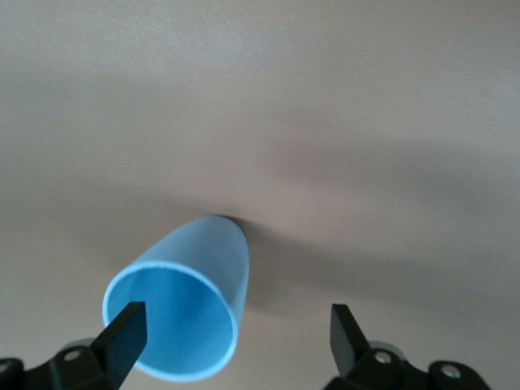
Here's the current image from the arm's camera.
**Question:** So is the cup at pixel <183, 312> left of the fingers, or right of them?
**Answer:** left

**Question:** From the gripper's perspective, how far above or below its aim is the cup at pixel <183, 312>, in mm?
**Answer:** down: 34 millimetres

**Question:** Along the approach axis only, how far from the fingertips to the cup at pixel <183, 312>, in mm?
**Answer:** 65 millimetres

